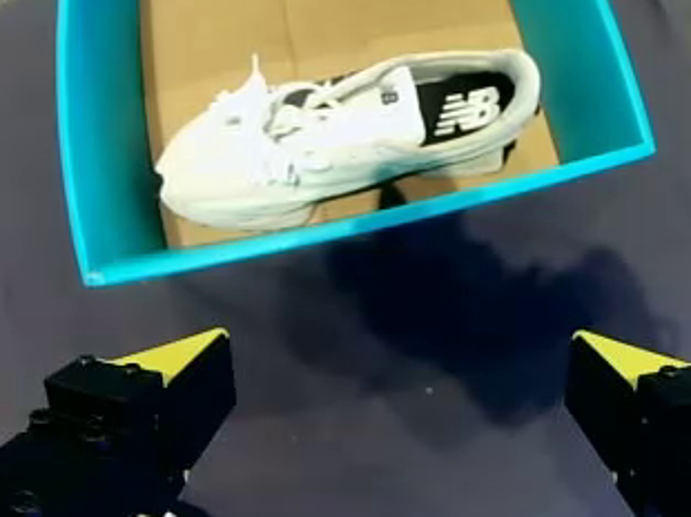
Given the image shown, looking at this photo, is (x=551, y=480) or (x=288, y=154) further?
(x=551, y=480)

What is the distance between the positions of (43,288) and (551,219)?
48.9 cm

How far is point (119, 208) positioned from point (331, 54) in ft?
0.721

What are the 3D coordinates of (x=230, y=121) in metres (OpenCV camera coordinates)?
(-0.081, -0.092, 0.309)

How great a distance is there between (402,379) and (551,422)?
153 millimetres

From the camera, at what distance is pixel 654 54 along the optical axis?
1.239 ft

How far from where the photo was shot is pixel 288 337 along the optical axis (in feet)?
1.305

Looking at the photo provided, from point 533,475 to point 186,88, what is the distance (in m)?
0.490

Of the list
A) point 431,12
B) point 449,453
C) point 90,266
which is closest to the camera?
point 90,266

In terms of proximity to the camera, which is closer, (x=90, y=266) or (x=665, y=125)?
(x=90, y=266)

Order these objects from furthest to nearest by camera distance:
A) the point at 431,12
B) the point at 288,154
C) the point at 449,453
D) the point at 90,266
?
1. the point at 449,453
2. the point at 431,12
3. the point at 288,154
4. the point at 90,266

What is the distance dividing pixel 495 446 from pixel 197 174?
0.349 meters

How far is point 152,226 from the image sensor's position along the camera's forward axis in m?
0.376

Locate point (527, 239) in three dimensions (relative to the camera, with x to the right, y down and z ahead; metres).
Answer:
(0.158, -0.013, 0.390)

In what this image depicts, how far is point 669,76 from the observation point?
37.9cm

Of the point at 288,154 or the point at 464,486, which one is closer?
the point at 288,154

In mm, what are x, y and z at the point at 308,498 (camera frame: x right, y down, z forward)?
(-40, 231, 408)

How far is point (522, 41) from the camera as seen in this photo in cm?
37.3

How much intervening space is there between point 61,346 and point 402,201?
0.361 m

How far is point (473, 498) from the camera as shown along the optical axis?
40.7 cm

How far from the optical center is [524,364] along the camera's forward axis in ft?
1.306

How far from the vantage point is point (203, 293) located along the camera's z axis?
1.298 feet

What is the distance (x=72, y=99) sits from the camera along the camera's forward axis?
0.259 meters
